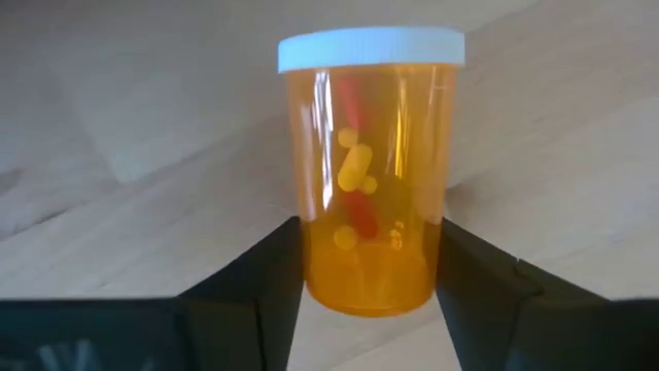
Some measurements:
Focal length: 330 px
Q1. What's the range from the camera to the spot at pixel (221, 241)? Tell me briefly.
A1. 10.3 centimetres, roughly.

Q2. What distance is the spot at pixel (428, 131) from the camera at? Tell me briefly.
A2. 8.1 centimetres, roughly.

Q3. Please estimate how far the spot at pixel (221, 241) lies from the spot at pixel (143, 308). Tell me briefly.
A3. Around 7.2 centimetres, point to point.

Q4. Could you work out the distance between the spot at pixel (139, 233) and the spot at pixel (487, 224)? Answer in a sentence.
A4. They're about 11.3 centimetres apart.

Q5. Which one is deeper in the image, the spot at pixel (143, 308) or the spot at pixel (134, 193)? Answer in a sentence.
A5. My answer is the spot at pixel (134, 193).

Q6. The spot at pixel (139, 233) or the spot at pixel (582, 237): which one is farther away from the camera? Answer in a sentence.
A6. The spot at pixel (582, 237) is more distant.

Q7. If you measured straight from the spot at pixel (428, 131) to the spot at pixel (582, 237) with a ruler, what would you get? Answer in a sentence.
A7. That's roughly 8.9 centimetres.

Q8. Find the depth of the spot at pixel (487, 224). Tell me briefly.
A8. Close to 11.6 centimetres.

